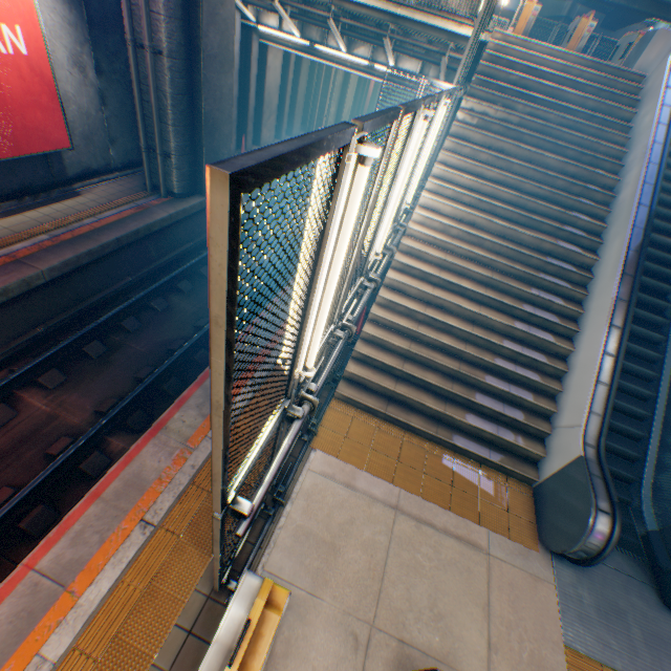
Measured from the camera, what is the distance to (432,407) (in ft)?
20.8

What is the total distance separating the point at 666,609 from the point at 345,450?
5.38 m

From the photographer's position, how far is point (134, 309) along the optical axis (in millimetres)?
8570

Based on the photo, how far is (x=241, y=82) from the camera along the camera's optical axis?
47.3 ft

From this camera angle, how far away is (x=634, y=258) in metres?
6.43

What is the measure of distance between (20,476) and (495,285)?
9.35 m

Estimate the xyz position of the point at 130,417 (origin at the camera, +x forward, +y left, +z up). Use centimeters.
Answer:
(648, 396, -159)

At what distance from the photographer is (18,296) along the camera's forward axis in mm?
7062

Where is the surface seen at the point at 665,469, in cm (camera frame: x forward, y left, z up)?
(598, -587, -238)

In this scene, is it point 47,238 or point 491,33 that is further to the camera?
point 491,33

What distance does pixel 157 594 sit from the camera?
12.9 ft

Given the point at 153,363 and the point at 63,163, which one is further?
the point at 63,163

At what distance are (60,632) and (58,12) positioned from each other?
12.3 meters

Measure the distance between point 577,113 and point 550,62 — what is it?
1.68m

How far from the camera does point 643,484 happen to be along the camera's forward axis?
620cm

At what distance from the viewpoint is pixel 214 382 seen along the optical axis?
1447 mm

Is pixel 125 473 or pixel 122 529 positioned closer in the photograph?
pixel 122 529

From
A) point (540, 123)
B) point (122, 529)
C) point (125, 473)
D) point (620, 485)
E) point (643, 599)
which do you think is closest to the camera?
point (122, 529)

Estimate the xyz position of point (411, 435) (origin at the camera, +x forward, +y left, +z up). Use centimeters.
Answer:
(635, -144, -190)

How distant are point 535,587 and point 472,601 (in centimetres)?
110

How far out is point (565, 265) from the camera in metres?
7.11

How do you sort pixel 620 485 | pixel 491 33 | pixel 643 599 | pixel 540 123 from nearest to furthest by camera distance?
pixel 643 599 → pixel 620 485 → pixel 540 123 → pixel 491 33

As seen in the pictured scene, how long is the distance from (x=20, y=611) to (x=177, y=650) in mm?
1718
